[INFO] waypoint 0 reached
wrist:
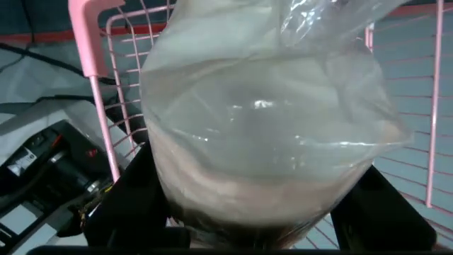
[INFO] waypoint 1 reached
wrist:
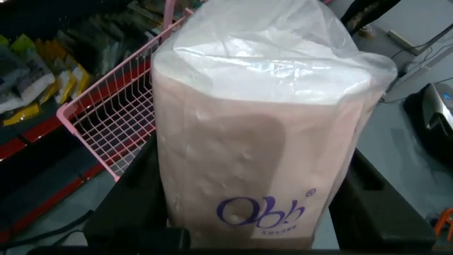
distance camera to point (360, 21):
163.5 cm
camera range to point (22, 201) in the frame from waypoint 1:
100.8 cm
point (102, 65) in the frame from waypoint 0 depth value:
23.7 cm
